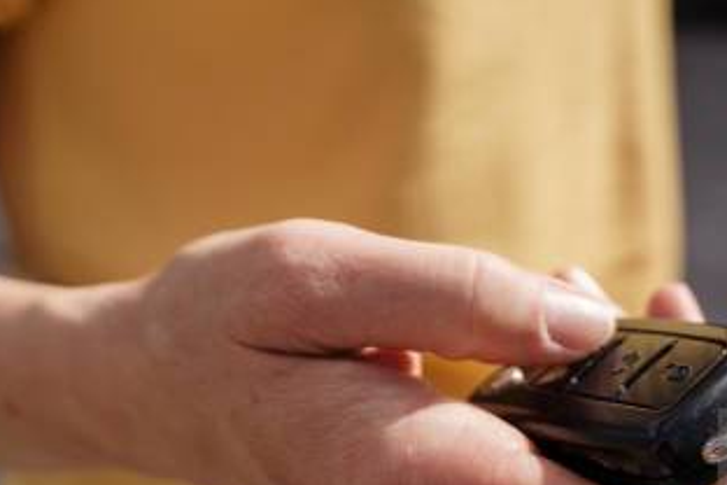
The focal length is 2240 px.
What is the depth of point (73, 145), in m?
0.464
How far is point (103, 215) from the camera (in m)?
0.467
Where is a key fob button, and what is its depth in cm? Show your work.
Position in the image: (674, 374)
Edges: (632, 402), (718, 343)
Size in pixels = √((718 − 632)² + (402 − 343)²) = 104 px
Actual size ≈ 1.9 cm
Distance = focal length × actual size ÷ size in pixels = 2240 × 1.9 ÷ 104 = 40.9 cm
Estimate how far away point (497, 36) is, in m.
0.475
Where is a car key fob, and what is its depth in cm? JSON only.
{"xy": [648, 406], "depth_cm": 39.8}
